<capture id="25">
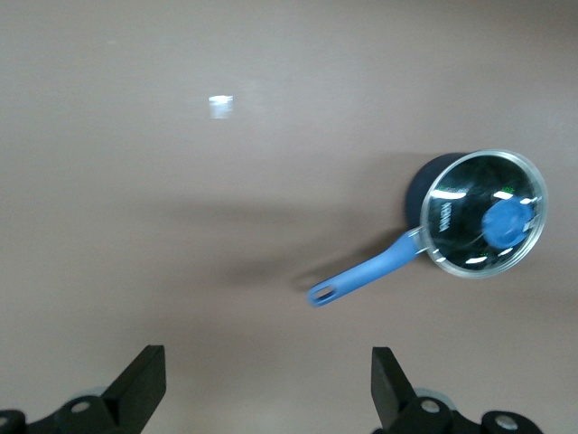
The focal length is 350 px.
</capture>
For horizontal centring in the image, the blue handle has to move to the left.
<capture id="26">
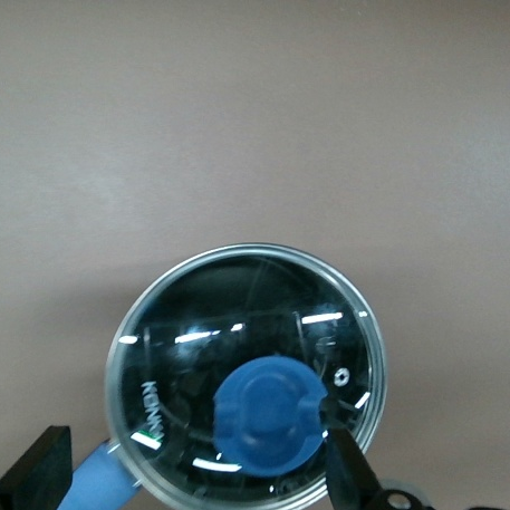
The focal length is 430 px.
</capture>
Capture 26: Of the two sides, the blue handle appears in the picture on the left.
